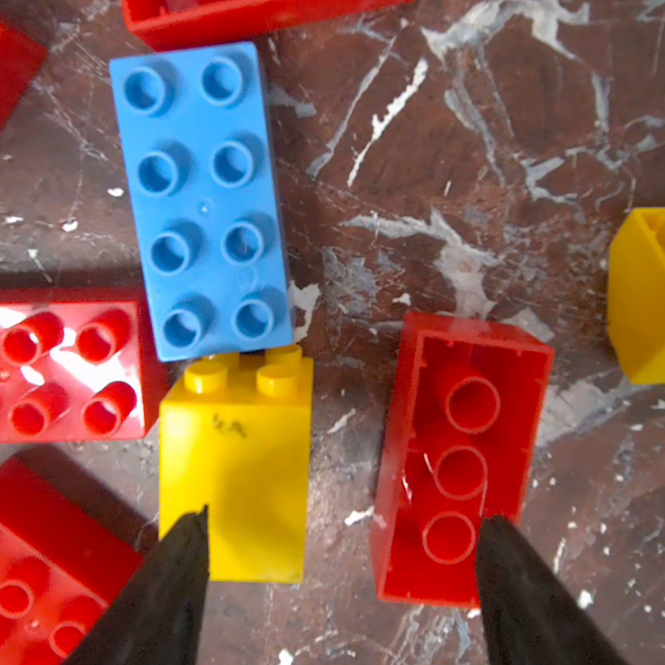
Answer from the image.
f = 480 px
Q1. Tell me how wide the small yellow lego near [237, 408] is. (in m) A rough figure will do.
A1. 0.03m

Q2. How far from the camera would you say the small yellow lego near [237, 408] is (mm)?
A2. 101mm

